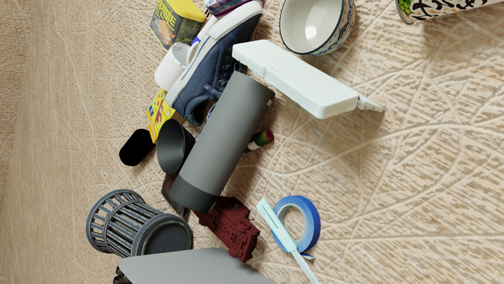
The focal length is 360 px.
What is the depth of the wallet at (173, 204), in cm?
84.5
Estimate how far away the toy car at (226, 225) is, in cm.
67.3
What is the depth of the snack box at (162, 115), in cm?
88.3
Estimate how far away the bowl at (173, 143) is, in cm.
82.0
